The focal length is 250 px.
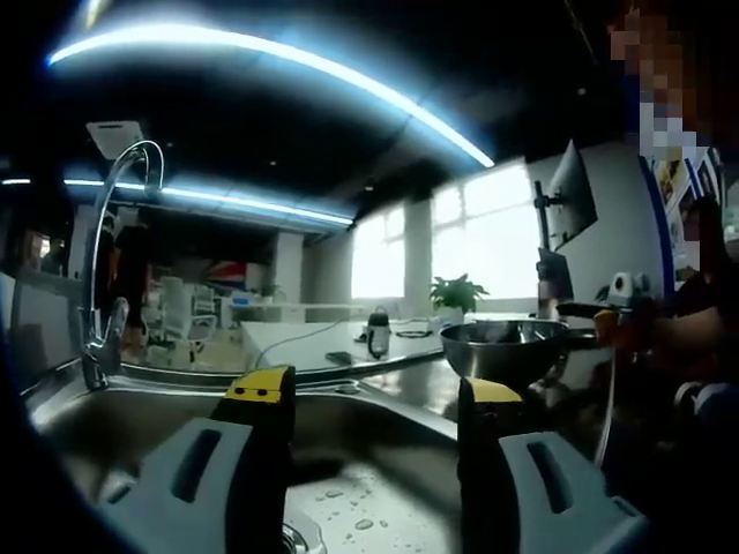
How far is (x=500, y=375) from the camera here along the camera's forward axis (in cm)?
27.7

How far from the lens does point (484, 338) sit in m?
0.45

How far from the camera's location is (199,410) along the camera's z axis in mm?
252

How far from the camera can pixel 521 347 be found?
0.838ft

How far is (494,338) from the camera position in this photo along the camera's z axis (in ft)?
1.46

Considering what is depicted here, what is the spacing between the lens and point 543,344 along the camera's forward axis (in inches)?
9.94

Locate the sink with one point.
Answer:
[173, 410]
